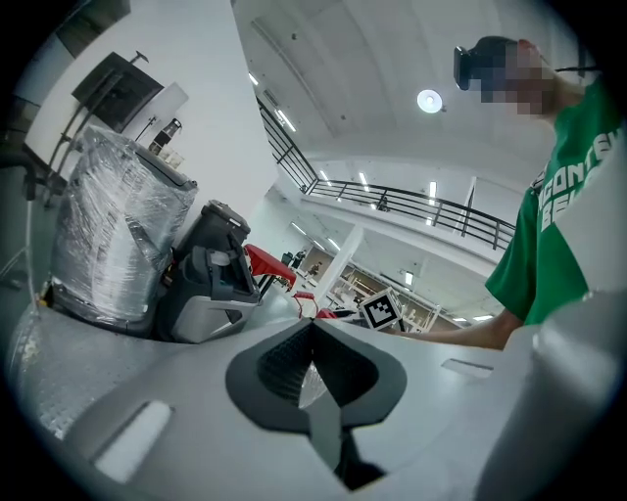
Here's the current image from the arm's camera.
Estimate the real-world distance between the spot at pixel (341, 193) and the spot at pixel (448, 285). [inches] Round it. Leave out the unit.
162
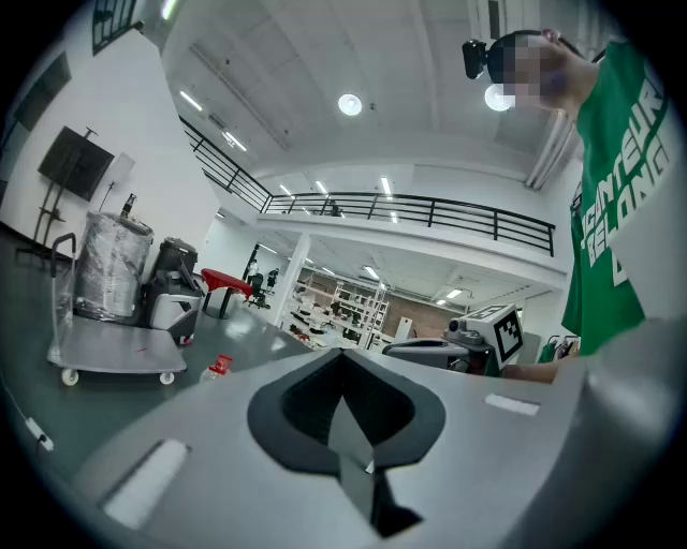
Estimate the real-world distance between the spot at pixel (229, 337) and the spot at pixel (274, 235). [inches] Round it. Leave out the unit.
201
